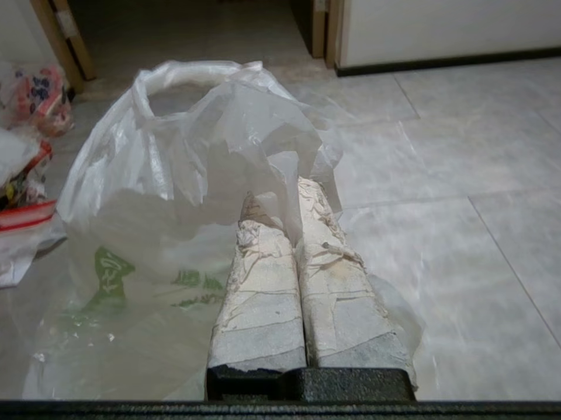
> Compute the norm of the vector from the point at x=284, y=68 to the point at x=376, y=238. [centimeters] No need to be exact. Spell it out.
One hundred six centimetres.
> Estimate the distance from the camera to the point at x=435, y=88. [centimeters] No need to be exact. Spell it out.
One hundred fifty-five centimetres.
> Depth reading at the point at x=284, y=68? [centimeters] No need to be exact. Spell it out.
One hundred seventy-five centimetres.
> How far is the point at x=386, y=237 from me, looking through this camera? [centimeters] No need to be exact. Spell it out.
One hundred three centimetres.
